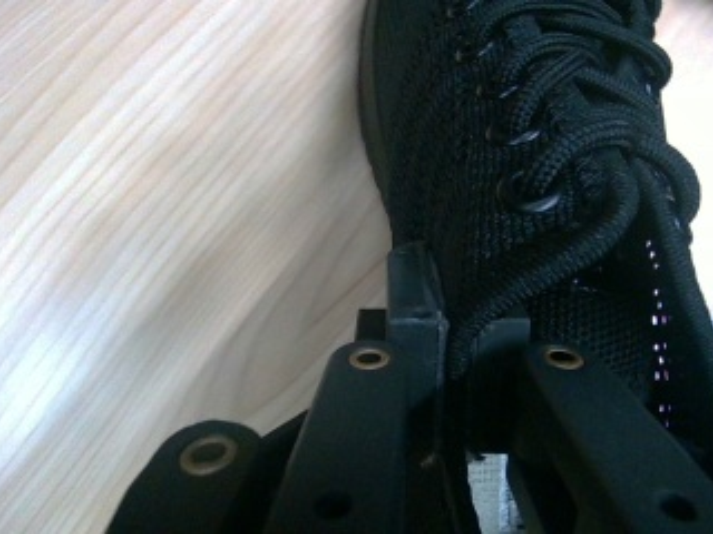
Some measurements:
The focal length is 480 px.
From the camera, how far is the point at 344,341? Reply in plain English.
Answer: Roughly 0.170 metres from the viewpoint.
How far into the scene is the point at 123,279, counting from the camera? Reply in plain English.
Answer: It's roughly 0.169 metres from the lens.
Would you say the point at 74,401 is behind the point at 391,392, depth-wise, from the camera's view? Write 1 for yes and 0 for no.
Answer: 1
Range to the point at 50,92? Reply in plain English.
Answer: The depth is 0.179 metres.
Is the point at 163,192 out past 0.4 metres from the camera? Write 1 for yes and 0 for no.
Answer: 0
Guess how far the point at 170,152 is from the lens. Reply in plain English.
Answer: Estimated at 0.178 metres.
